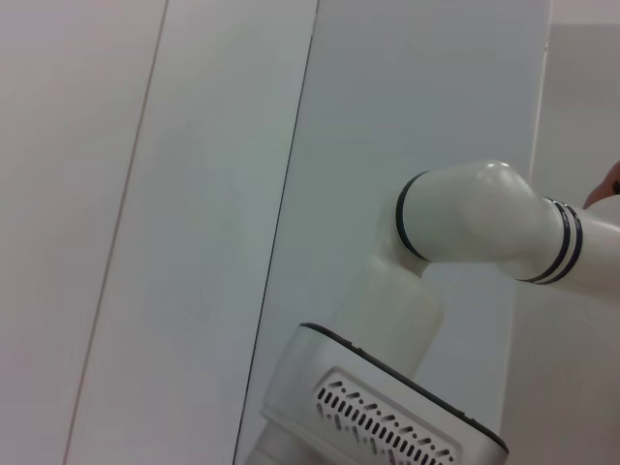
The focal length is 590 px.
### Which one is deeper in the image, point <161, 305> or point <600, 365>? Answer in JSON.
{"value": "point <600, 365>"}

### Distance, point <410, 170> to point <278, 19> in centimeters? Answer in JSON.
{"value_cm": 31.0}

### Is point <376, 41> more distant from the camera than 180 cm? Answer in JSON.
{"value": false}

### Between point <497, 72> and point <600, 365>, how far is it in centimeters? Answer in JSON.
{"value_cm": 110.1}

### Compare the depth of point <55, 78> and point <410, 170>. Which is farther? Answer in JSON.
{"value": "point <410, 170>"}

